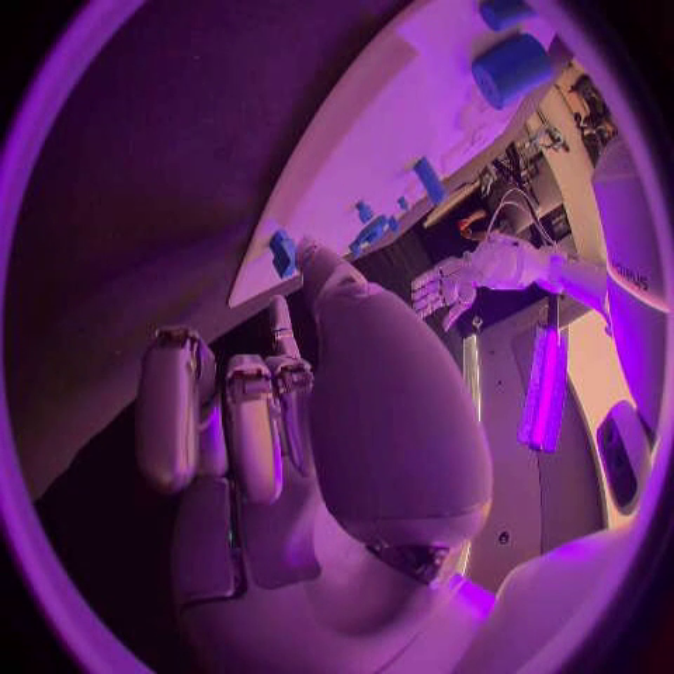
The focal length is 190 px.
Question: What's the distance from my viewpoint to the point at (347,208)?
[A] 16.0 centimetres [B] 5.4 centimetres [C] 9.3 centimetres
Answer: [A]

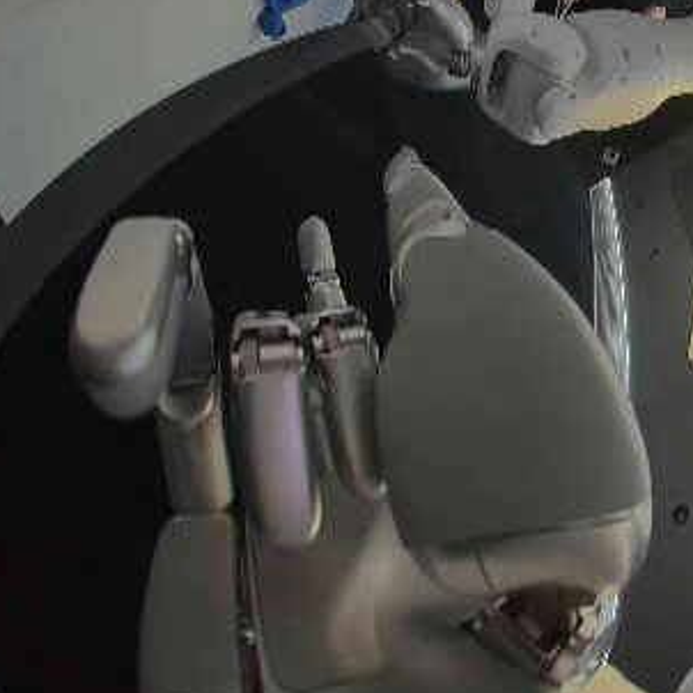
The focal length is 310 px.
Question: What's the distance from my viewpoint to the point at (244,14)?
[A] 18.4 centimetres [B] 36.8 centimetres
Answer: [A]

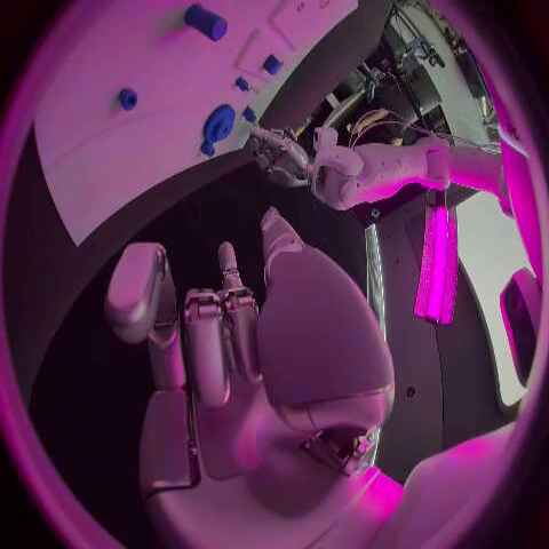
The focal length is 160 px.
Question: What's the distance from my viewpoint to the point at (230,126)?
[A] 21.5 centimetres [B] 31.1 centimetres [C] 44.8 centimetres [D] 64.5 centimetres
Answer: [A]

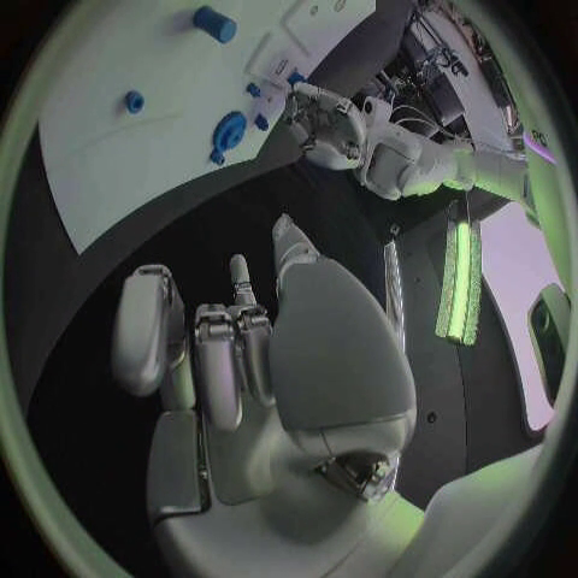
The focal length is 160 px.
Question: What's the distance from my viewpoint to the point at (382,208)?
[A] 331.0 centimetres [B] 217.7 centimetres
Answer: [B]

